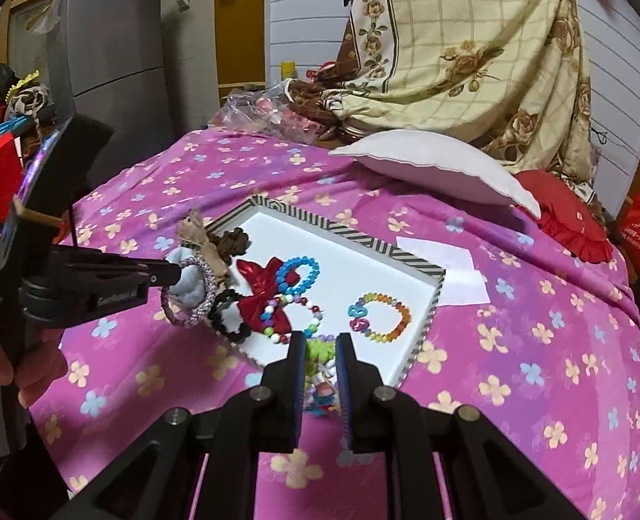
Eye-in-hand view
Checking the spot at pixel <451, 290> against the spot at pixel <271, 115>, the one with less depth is the spot at pixel <451, 290>.
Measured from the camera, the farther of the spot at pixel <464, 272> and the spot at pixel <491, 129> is the spot at pixel <491, 129>.
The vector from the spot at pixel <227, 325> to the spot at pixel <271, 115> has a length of 88.5 cm.
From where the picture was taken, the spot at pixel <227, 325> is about 30.1 cm away.
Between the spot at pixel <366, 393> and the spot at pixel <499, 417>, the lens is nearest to the spot at pixel <366, 393>.
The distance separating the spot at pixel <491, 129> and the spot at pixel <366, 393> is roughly 97.5 cm.
